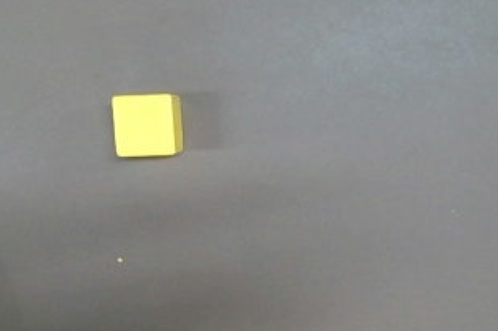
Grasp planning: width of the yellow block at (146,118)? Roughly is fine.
About 2in.
